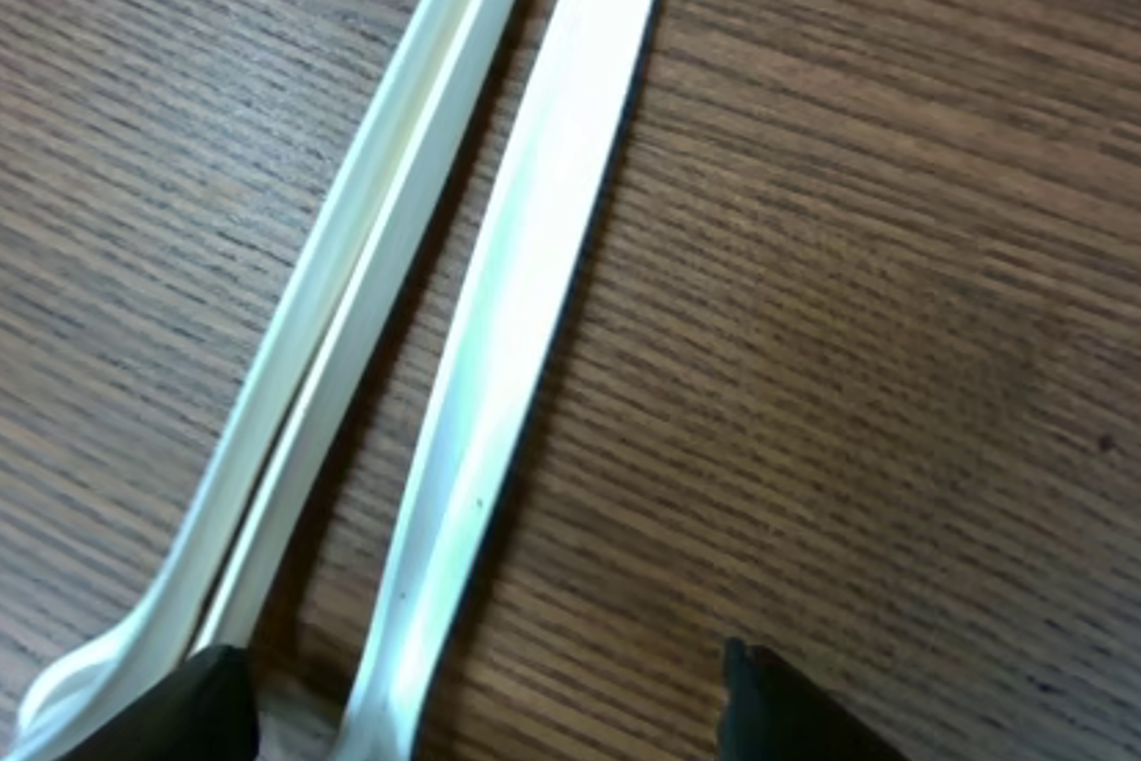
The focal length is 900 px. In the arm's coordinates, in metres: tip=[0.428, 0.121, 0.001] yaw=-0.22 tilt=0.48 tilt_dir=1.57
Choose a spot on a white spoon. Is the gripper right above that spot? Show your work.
White spoon: pixel (607, 28)
Going straight down, the gripper lands at: (496, 659)
Error right in the picture ~ 0.012 m
Error up in the picture ~ 0.072 m
Picture right, in the arm's axes = (cos(yaw), sin(yaw)) = (cos(-0.22), sin(-0.22)) = (0.976, -0.218)
Picture up, in the arm's axes = (-sin(yaw), cos(yaw)) = (0.218, 0.976)
Move = error right * picture right + error up * picture up = 0.012 * (0.976, -0.218) + 0.072 * (0.218, 0.976) = (0.027, 0.068) m
Target = tip + move = (0.428, 0.121) + (0.027, 0.068) = (0.455, 0.189) m
Distance to move = sqrt(0.027**2 + 0.068**2) = 0.073 m
Lined up (within 0.02 m)? 0.073 >= 0.02, so no
